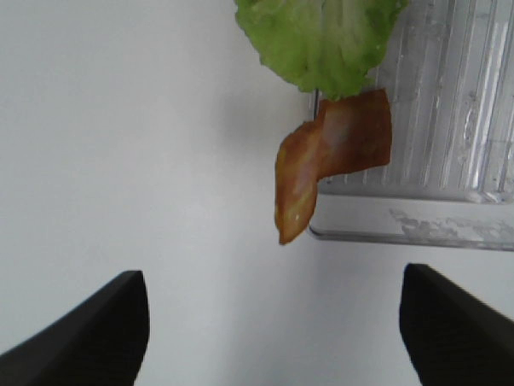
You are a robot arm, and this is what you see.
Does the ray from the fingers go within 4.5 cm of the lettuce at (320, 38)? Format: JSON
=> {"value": false}
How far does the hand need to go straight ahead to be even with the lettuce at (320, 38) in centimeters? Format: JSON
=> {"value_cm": 8.7}
